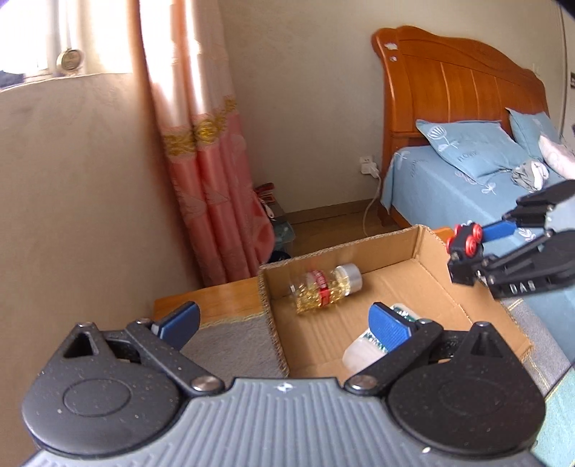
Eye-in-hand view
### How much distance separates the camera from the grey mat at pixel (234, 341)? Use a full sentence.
The scene depth at the grey mat at pixel (234, 341) is 314 mm.

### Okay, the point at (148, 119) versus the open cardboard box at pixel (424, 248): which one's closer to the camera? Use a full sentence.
Between the open cardboard box at pixel (424, 248) and the point at (148, 119), the nearer to the camera turns out to be the open cardboard box at pixel (424, 248).

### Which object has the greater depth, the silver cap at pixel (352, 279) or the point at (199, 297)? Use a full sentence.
Between the silver cap at pixel (352, 279) and the point at (199, 297), the object deeper in the scene is the point at (199, 297).

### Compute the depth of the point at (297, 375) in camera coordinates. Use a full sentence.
The estimated depth of the point at (297, 375) from the camera is 262 mm.

